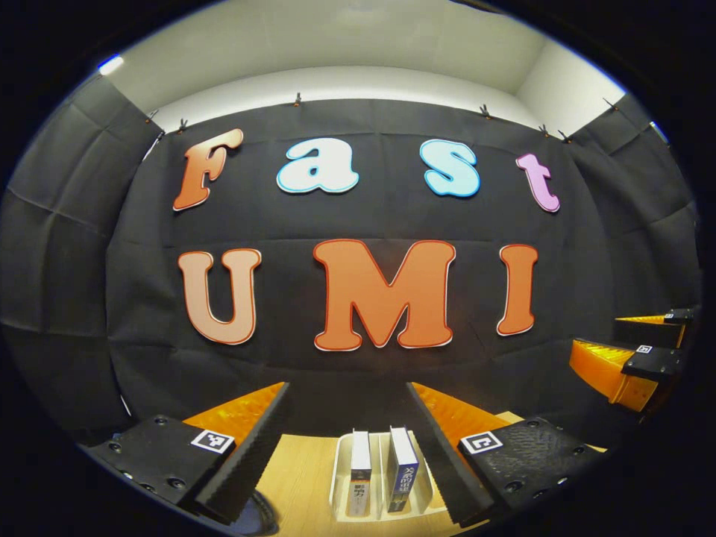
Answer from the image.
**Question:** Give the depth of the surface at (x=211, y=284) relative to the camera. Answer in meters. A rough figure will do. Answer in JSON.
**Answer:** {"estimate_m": 0.41}

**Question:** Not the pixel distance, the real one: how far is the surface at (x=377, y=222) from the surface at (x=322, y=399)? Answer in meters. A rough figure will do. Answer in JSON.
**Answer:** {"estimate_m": 0.39}

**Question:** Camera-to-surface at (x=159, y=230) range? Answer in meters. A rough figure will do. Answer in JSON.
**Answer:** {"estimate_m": 0.41}

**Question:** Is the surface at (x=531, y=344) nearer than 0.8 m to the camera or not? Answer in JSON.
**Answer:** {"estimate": true}

